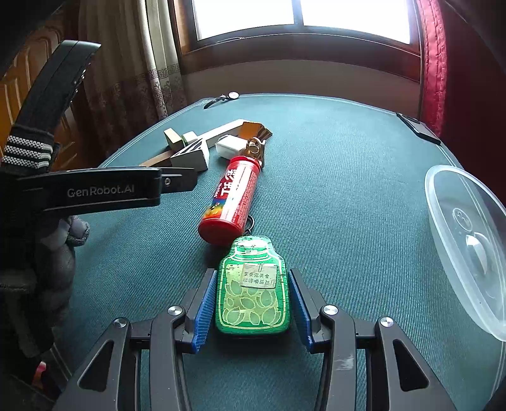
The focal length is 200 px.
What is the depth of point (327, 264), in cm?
13.2
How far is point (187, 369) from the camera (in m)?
0.09
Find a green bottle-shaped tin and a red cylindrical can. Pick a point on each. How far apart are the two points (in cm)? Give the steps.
Green bottle-shaped tin: at (252, 298), depth ~ 9.9 cm
Red cylindrical can: at (224, 220), depth ~ 13.1 cm
Gap in the image plane ~ 4.6 cm
Depth gap = 13.1 - 9.9 = 3.2 cm
Straight-line distance = sqrt(gap in the image plane**2 + depth gap**2) = sqrt(4.6**2 + 3.2**2) = 5.6 cm
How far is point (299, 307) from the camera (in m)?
0.09
